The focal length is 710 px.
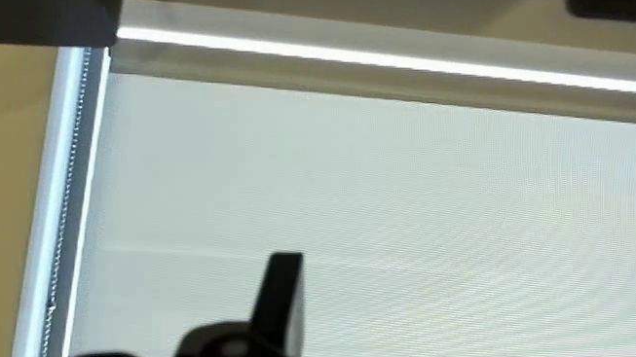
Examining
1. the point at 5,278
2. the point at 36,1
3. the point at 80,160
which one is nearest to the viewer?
the point at 36,1

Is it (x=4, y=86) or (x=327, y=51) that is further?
(x=327, y=51)

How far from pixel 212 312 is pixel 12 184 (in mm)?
226

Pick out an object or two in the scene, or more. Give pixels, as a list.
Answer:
- window blind [462,221]

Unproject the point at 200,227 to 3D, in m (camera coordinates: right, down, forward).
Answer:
(-0.122, 0.051, 0.754)

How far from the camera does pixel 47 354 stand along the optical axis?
68.5 cm

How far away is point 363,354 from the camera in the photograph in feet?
2.412

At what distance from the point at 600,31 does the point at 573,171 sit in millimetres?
162

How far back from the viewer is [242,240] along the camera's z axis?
753 mm

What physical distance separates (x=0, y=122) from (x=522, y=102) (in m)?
0.546

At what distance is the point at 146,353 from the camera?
28.61 inches

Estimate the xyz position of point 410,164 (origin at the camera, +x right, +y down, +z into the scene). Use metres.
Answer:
(0.102, -0.015, 0.780)

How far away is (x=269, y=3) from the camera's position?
76.9cm

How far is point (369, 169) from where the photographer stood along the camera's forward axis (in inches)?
30.56

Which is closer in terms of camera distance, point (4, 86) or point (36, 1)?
point (36, 1)

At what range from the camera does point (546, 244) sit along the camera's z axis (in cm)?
76.9

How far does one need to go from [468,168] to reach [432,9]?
0.600 ft

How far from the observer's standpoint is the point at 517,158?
31.03 inches
